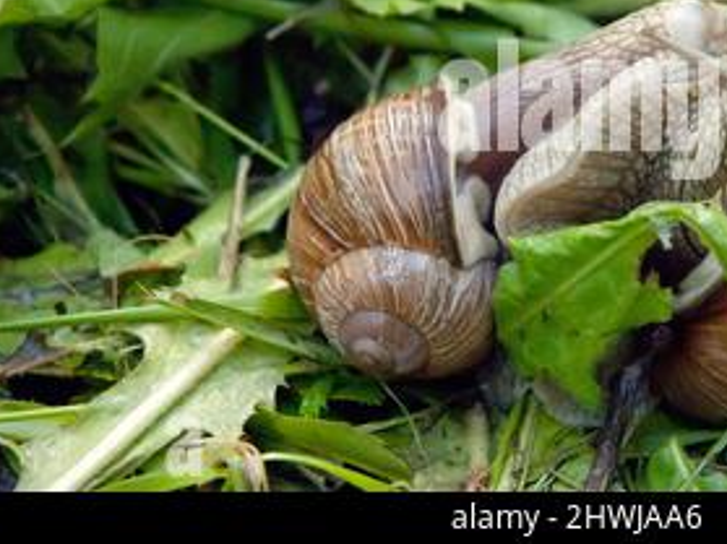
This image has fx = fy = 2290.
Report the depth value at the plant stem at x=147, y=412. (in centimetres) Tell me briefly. Estimated at 31.0 centimetres.
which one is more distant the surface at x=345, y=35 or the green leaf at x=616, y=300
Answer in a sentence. The surface at x=345, y=35 is more distant.
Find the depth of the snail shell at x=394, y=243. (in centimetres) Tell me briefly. Approximately 31.2 centimetres.
